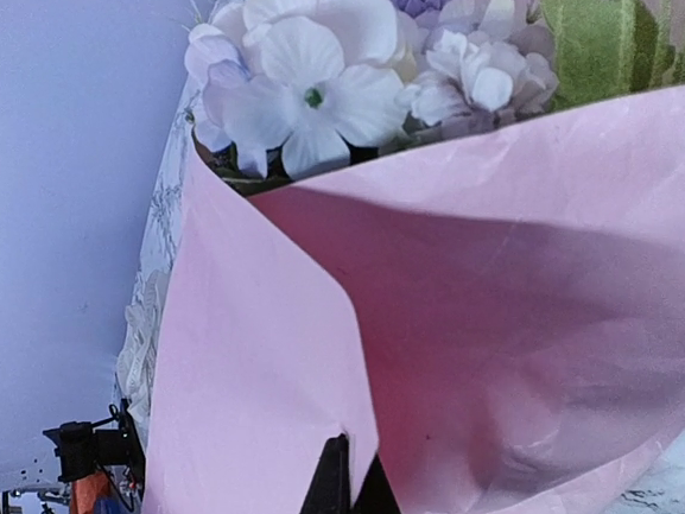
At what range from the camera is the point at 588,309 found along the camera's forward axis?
0.11m

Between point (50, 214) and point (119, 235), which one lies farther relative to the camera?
point (119, 235)

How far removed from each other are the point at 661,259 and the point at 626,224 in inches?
0.61

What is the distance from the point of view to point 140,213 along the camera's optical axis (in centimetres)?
68.2

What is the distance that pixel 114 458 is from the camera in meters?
0.54

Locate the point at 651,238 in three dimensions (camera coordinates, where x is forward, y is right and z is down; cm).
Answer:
(9.1, 8.5, -0.5)

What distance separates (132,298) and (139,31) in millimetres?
493

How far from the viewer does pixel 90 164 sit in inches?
23.68

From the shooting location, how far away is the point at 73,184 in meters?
0.59

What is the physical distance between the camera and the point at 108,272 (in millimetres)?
679

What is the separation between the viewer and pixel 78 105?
0.56 m

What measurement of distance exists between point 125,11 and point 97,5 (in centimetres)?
5.1

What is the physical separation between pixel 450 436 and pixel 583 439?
47 millimetres

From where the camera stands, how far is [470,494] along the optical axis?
0.13 meters

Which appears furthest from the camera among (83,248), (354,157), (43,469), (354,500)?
(83,248)

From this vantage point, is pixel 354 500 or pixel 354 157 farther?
pixel 354 157

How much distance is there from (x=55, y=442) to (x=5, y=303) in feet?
0.94

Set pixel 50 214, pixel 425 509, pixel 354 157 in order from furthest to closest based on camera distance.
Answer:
1. pixel 50 214
2. pixel 425 509
3. pixel 354 157

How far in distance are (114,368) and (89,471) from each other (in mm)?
269

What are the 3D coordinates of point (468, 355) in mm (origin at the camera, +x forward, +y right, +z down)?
(132, 43, 33)

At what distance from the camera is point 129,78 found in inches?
23.22

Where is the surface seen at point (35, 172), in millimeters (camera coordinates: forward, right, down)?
(546, -519, -139)
